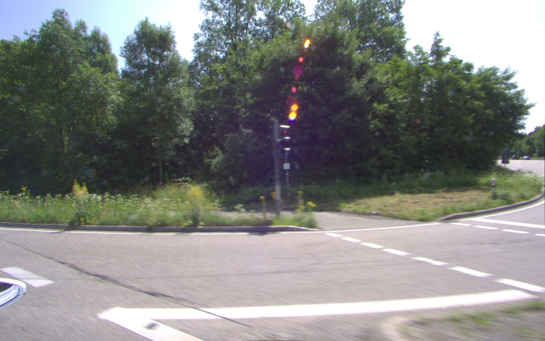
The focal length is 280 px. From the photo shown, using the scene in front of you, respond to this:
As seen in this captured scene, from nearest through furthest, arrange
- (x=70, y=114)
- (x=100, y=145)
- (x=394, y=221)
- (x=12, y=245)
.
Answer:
(x=12, y=245), (x=394, y=221), (x=70, y=114), (x=100, y=145)

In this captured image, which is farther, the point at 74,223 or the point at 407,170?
the point at 407,170

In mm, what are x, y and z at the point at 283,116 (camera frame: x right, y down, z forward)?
(714, -3802, 18711)

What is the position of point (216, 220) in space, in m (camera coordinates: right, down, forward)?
(-1.69, 1.28, 8.38)

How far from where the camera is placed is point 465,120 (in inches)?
769

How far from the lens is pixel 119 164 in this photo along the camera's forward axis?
58.1 ft

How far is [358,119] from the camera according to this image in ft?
59.0

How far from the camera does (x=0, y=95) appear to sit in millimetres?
22213

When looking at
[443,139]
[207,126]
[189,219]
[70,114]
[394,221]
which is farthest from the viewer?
[207,126]

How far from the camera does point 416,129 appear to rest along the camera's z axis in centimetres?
2334

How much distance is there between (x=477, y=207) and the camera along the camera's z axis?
10.3 m

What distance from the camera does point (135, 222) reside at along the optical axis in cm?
864

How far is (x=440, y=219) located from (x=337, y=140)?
27.9ft

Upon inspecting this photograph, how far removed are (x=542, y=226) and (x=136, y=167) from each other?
19.7 metres

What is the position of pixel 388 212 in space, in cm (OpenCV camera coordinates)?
(453, 137, 1090)

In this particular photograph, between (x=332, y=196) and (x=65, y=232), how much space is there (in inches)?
428

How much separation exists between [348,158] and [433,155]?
8618mm

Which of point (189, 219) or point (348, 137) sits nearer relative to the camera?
point (189, 219)

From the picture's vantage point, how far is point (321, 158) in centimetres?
1703

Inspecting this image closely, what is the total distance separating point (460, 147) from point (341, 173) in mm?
12110

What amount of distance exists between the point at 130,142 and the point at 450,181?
20755mm

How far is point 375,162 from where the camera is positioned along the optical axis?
1714 cm
